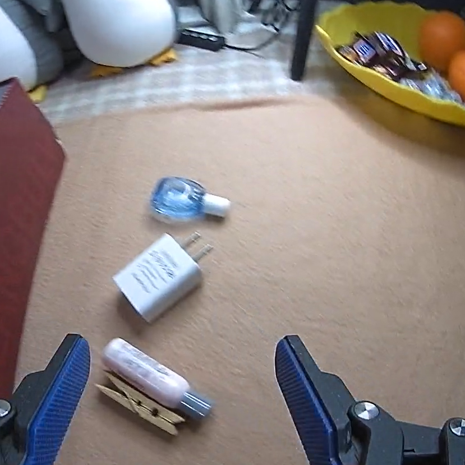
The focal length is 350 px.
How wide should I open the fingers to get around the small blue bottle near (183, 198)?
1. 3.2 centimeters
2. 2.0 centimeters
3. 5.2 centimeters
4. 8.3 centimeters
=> 1
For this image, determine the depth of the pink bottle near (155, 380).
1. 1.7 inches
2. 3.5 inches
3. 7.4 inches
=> 3
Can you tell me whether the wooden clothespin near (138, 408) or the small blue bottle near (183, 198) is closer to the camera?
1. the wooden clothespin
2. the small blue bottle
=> 1
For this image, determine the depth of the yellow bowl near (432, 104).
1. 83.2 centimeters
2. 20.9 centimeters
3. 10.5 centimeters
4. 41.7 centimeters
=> 2
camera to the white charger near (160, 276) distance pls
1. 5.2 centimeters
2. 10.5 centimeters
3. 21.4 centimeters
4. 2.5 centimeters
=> 3
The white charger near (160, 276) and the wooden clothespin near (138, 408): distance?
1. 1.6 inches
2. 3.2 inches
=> 2
